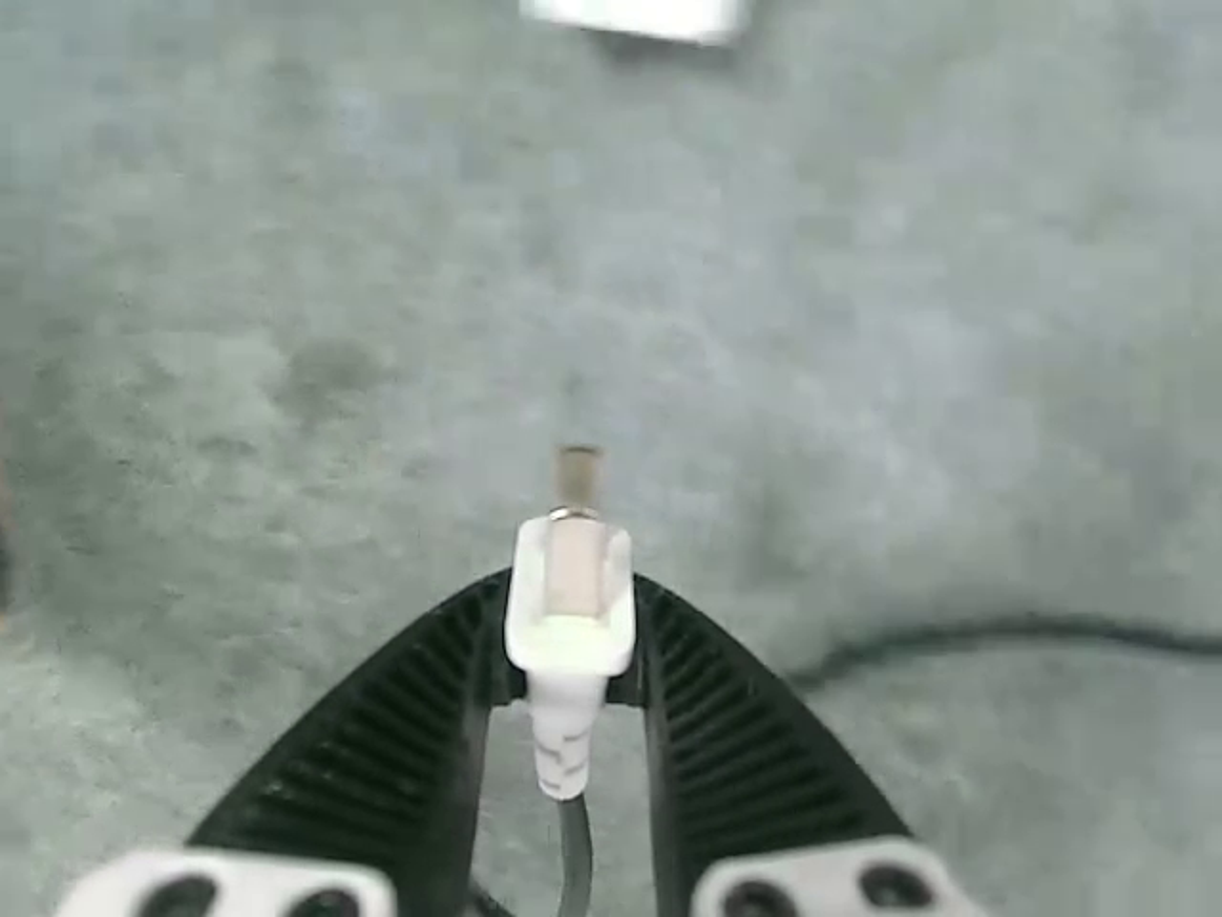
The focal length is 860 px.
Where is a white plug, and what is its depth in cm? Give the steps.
Pixel: (569, 616)
Edge pixels: (506, 624), (634, 624)
Size in the image = 634 - 506 = 128 px
Actual size ≈ 1.7 cm
Distance = focal length * actual size / size in the image = 860 * 1.7 / 128 = 11.4 cm
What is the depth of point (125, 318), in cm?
18.7
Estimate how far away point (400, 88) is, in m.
0.157
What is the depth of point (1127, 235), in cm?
15.1
